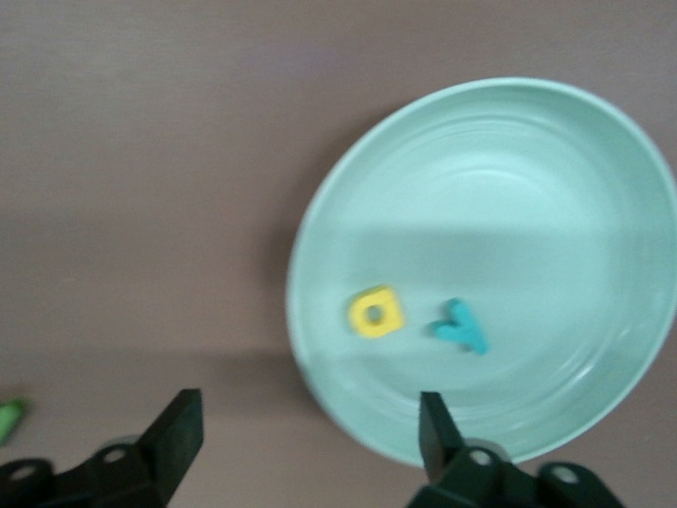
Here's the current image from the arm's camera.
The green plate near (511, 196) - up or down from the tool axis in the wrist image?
up
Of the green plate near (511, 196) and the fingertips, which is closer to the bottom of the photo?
the fingertips
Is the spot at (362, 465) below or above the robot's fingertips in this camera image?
below
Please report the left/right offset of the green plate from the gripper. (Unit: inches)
right: 3.9 inches
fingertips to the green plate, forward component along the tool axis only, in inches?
2.1 inches
